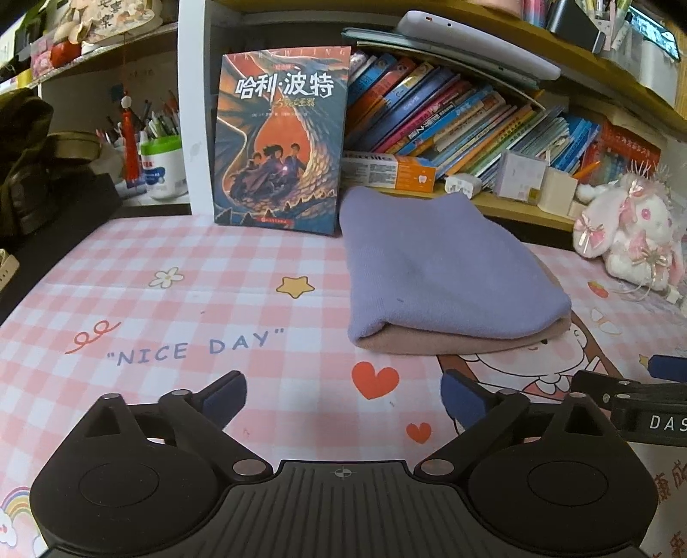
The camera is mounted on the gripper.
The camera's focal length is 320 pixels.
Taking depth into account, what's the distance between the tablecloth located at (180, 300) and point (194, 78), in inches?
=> 11.1
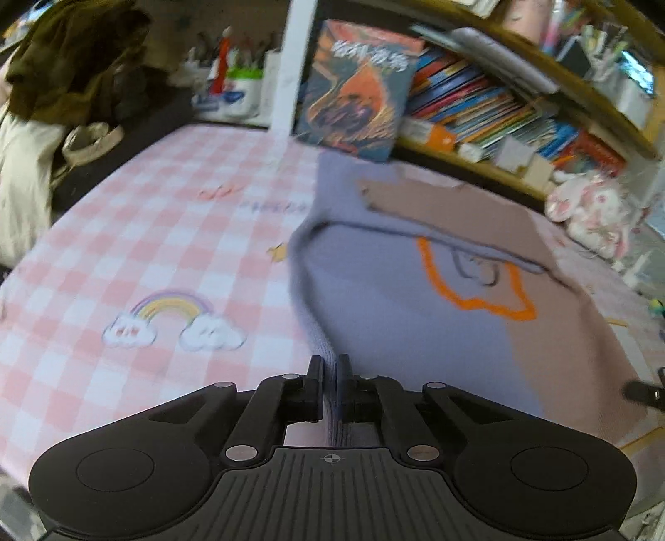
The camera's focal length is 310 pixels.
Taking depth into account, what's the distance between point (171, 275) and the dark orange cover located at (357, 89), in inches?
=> 16.0
